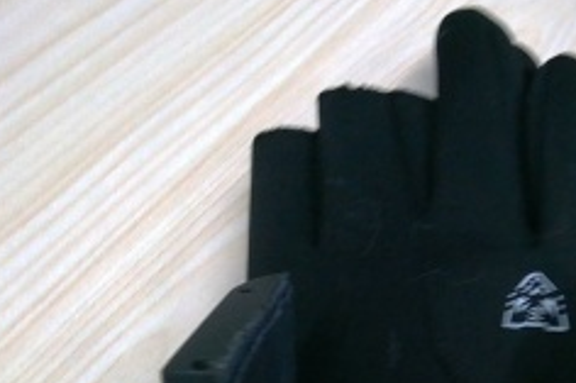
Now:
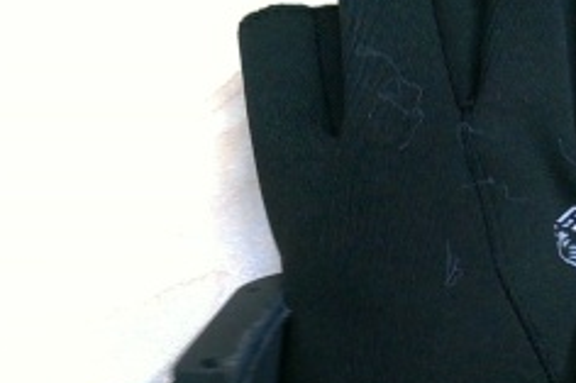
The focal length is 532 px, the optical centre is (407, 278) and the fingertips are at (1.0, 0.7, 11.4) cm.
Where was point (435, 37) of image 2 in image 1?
[396, 157]
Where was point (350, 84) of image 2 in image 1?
[327, 202]
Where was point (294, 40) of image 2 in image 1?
[294, 157]
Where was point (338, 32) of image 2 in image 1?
[320, 157]
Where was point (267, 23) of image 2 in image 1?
[274, 141]
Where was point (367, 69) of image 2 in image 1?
[339, 192]
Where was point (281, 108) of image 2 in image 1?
[279, 213]
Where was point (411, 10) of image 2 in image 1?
[377, 138]
